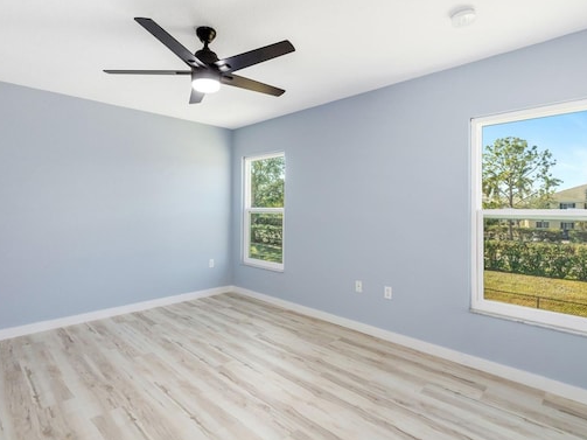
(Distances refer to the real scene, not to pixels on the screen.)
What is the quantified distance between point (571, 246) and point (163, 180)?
4281 millimetres

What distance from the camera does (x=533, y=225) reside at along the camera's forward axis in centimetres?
273

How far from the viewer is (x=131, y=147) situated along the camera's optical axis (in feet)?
12.8

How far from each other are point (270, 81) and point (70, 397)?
3.14 meters

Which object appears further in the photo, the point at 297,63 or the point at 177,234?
the point at 177,234

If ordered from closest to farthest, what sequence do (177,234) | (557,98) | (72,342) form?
(557,98)
(72,342)
(177,234)

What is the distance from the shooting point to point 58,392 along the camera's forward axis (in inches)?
84.7

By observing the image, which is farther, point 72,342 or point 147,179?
point 147,179

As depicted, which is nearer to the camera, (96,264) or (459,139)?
(459,139)

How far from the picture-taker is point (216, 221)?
16.1 ft

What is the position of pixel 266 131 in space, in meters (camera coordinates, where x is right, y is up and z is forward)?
(-0.41, 1.29, 4.59)

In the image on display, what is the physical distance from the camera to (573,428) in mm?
2111

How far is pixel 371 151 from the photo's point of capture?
3.51 meters

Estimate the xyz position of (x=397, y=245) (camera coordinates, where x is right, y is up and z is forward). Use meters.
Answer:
(1.03, -0.26, 3.31)

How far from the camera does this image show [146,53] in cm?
248

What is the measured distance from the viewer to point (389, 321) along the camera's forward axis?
11.0 ft

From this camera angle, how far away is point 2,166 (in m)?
2.97

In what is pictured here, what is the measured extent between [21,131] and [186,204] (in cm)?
205

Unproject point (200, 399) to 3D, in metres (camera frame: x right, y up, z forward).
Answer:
(-0.66, -1.26, 2.19)

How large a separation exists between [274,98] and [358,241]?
1882 mm

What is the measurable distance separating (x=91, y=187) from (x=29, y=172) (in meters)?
0.61

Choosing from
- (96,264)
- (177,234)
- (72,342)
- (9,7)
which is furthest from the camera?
(177,234)

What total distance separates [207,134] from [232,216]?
4.41 feet
